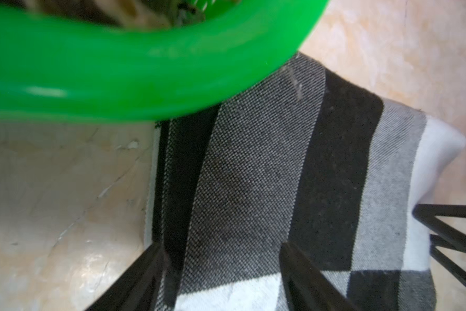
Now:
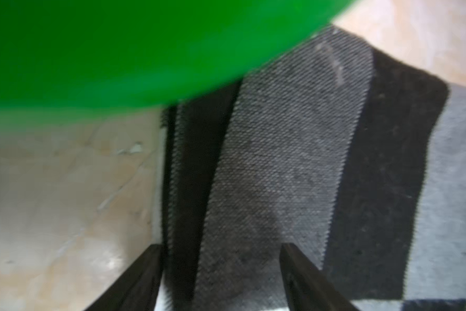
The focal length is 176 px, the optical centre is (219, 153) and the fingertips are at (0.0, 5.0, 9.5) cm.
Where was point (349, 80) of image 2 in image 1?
[307, 94]
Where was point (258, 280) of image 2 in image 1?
[236, 255]
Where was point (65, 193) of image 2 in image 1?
[68, 183]
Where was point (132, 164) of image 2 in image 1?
[129, 158]
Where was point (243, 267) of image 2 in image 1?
[224, 244]
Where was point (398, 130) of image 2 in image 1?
[346, 135]
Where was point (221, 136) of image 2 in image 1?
[207, 136]
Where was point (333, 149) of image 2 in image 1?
[296, 149]
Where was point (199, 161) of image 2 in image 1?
[189, 156]
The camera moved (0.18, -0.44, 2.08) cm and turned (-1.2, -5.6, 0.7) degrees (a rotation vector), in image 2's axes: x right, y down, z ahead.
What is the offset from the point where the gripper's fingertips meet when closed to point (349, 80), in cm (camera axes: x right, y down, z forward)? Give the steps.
In image 1: (307, 94)
Lens distortion: small
Without the rotation = (307, 94) rotated by (1.2, 5.6, -0.7) degrees = (330, 85)
Disparity in x = 330 - 349 = -19 px
Pixels from centre = 330 - 219 = 111 px
Depth = (focal length * move right - pixels from centre * move ahead) / disparity = (176 * 0.18 - 111 * 2.08) / (-19) = (31.68 - 230.88) / (-19) = -199.2 / (-19) = 10.5 cm
Right of the camera ≈ 7.8 cm
Down from the camera ≈ -4.1 cm
Offset = (right, down, depth) - fingertips = (7.8, -4.1, 10.5) - (0.0, 5.0, 9.5) = (7.8, -9.1, 1.0) cm
Would closing now pinch that exact spot? no
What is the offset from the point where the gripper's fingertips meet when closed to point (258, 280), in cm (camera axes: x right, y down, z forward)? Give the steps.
In image 1: (236, 255)
Lens distortion: small
Without the rotation = (236, 255) rotated by (1.2, 5.6, -0.7) degrees = (255, 251)
Disparity in y = 251 - 280 = -29 px
Pixels from centre = 251 - 153 = 98 px
Depth = (focal length * move down - pixels from centre * move ahead) / disparity = (176 * (-0.44) - 98 * 2.08) / (-29) = (-77.44 - 203.84) / (-29) = -281.28 / (-29) = 9.7 cm
Right of the camera ≈ 2.1 cm
Down from the camera ≈ 6.6 cm
Offset = (right, down, depth) - fingertips = (2.1, 6.6, 9.7) - (0.0, 5.0, 9.5) = (2.1, 1.6, 0.2) cm
Would closing now pinch that exact spot? maybe
